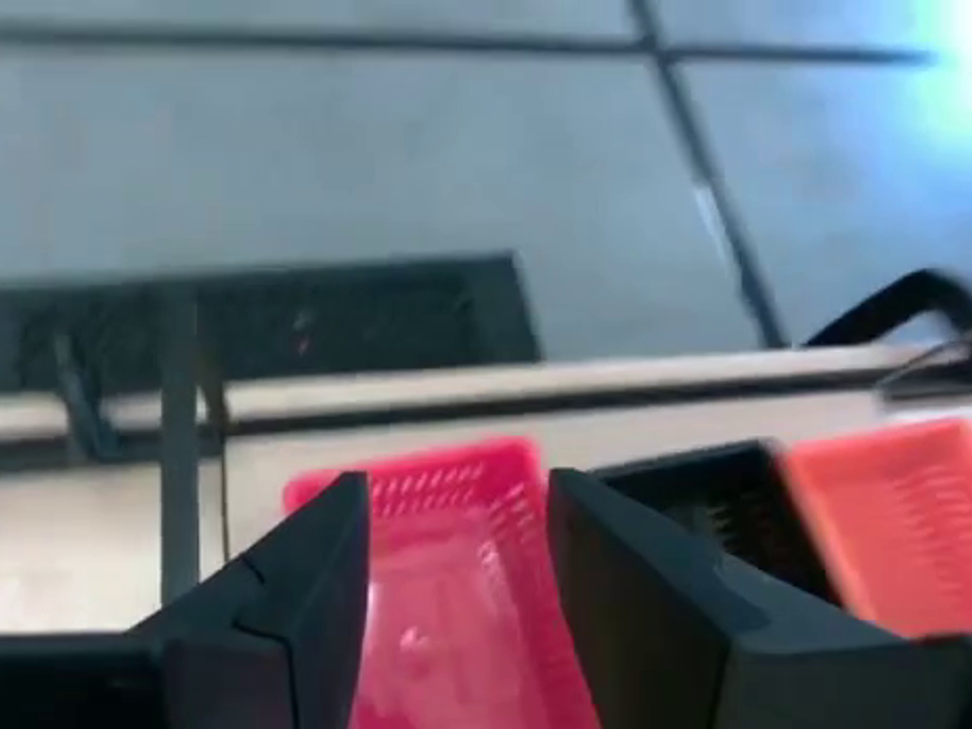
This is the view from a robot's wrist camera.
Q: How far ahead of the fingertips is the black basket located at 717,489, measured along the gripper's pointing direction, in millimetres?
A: 207
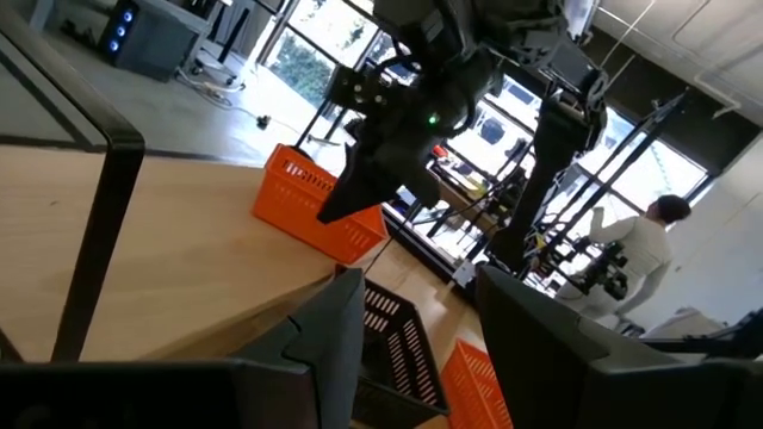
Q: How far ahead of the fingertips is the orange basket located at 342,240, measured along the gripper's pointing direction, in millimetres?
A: 320
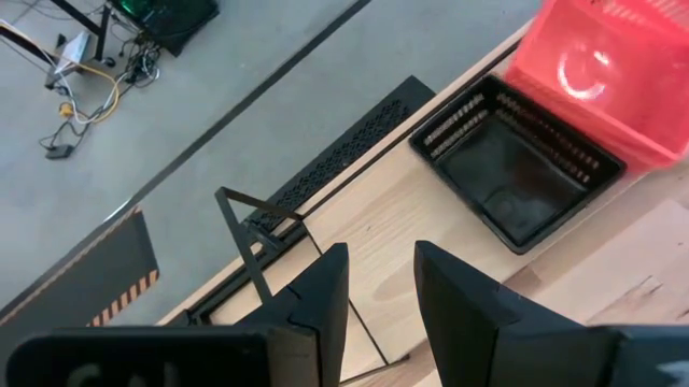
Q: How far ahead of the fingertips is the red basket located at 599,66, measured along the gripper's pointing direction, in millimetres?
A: 297
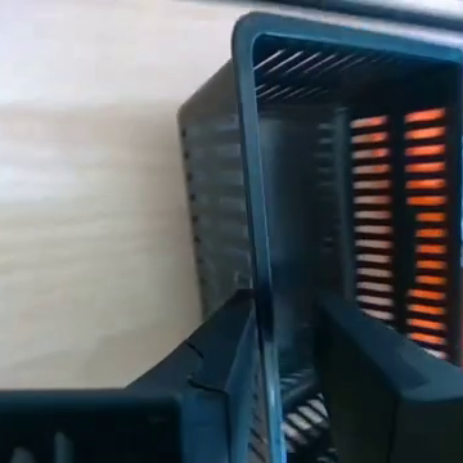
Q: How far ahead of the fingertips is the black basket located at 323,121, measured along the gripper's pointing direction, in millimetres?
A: 100
